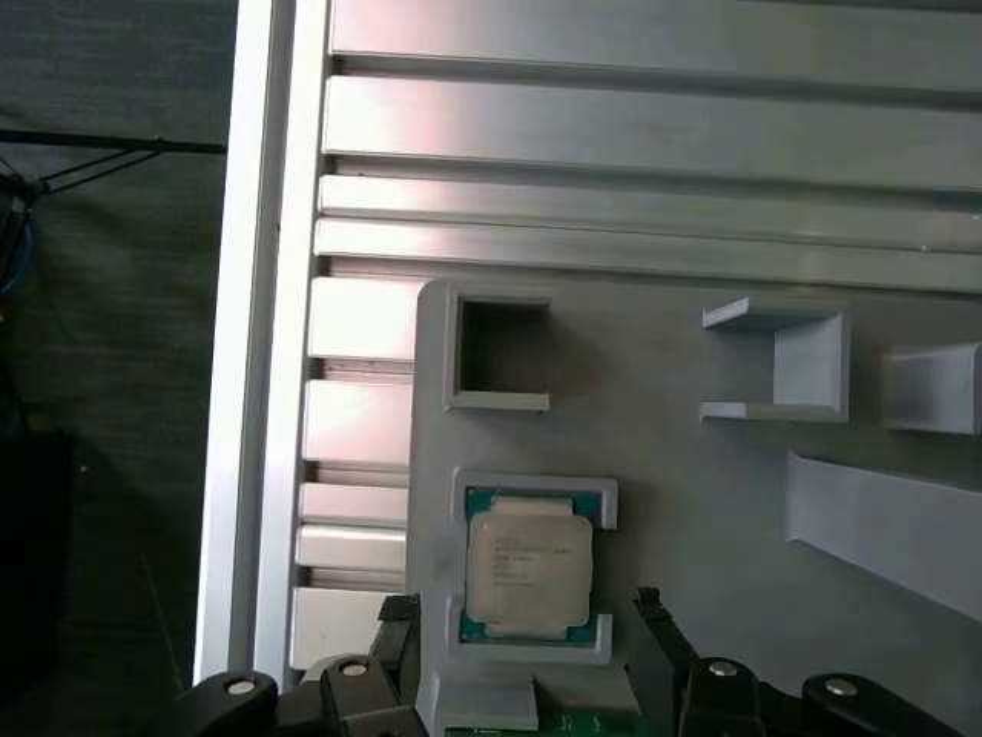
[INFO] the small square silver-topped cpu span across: 4.3 centimetres.
